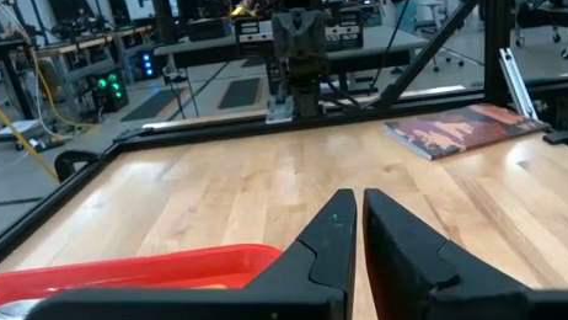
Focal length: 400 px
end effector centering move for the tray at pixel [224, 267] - left: 11 centimeters, then down: 19 centimeters
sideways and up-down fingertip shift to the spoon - left: 28 centimeters, then down: 20 centimeters
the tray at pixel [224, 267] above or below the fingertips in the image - below
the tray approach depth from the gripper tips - 23 centimeters
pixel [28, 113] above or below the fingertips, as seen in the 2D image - above
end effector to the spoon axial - 16 centimeters
